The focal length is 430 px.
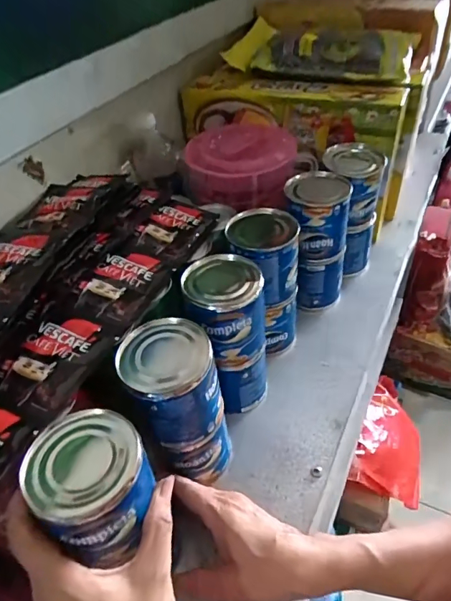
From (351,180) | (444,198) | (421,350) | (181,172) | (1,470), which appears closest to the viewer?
(1,470)

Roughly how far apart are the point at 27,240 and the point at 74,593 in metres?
0.276

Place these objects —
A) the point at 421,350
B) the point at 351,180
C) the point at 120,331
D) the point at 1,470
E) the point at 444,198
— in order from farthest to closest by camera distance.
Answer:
the point at 444,198, the point at 421,350, the point at 351,180, the point at 120,331, the point at 1,470

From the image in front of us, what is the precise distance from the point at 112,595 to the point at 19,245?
0.280 metres

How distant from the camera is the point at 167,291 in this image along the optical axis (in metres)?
0.393

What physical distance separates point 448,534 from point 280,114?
51.0 cm

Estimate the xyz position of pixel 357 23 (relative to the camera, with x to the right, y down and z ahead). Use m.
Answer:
(0.207, -0.435, 0.684)

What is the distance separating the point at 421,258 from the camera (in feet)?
4.060

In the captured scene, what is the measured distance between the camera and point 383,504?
0.983 m

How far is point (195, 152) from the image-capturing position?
0.540 metres

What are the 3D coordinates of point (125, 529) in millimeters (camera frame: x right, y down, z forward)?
(-61, 140, 262)

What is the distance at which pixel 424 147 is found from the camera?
85.4 cm

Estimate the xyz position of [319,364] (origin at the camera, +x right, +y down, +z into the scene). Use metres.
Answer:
(0.109, 0.074, 0.498)

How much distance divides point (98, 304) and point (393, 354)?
1321mm

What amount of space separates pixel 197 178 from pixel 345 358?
11.28 inches

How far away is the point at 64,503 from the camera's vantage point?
24.7 cm

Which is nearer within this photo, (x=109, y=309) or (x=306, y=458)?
(x=109, y=309)

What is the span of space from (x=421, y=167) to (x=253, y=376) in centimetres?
63.8

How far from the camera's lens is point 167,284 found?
399mm

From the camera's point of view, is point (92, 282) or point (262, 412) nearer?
point (92, 282)

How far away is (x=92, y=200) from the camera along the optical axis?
0.425 metres

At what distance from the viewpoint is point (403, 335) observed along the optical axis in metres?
1.420

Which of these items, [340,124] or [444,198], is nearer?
[340,124]
